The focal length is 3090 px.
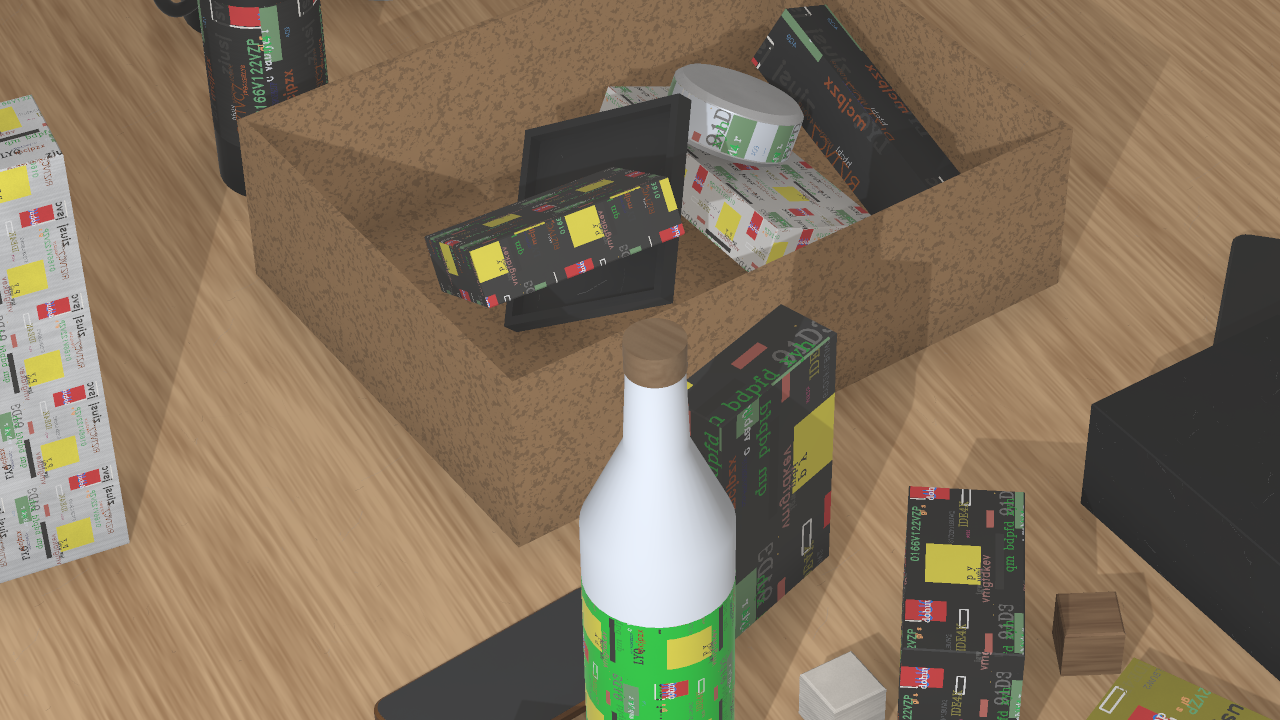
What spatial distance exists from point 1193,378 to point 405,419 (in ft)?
1.50

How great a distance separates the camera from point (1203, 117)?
6.700 ft

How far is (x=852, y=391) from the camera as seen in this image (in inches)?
72.51

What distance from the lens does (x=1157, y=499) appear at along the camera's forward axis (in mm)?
1694

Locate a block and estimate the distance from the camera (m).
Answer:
(1088, 633), 1.644 m

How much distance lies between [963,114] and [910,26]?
0.07m

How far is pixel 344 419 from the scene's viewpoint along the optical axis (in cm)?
182.9

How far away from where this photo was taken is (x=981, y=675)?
158.2 centimetres

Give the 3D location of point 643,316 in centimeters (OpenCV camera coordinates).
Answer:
(0.2, -2.7, 189.2)

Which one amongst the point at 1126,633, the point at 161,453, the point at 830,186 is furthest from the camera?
the point at 830,186

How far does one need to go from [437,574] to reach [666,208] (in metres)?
0.24

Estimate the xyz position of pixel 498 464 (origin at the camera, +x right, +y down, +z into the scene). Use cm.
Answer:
(-7.9, 5.8, 172.2)

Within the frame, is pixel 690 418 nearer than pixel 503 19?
Yes

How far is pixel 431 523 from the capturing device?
1.76 meters

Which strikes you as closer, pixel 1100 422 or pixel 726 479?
pixel 726 479

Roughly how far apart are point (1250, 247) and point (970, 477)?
0.27 metres

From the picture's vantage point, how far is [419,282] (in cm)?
192.0

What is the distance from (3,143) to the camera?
1577 millimetres
